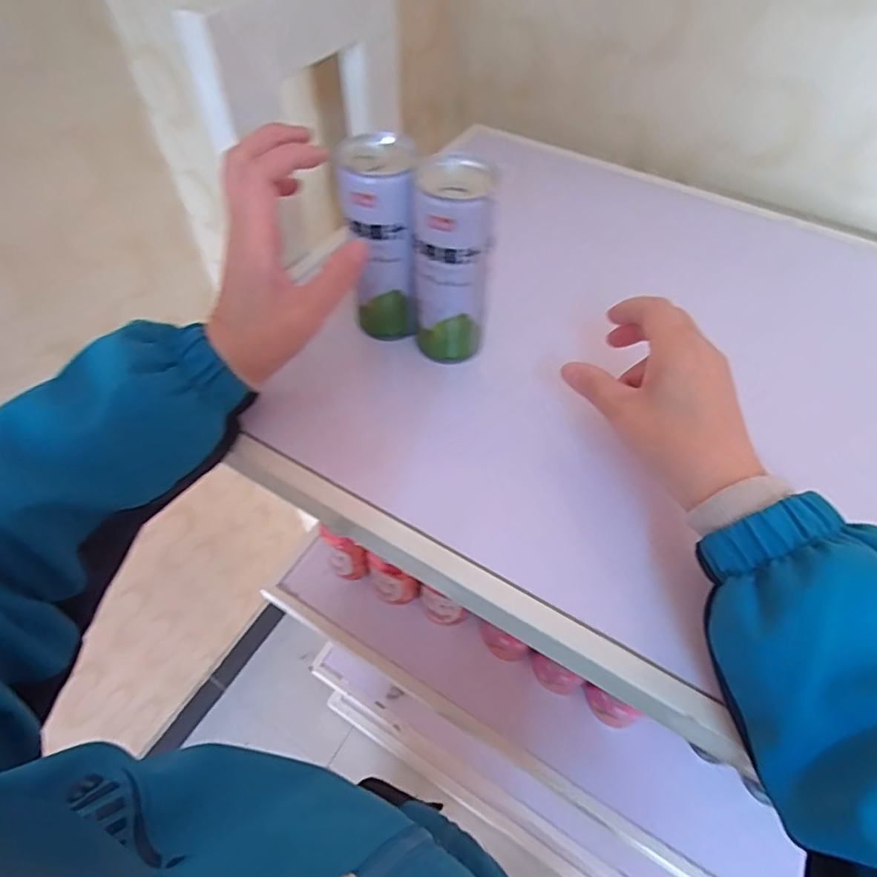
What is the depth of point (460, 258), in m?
0.347
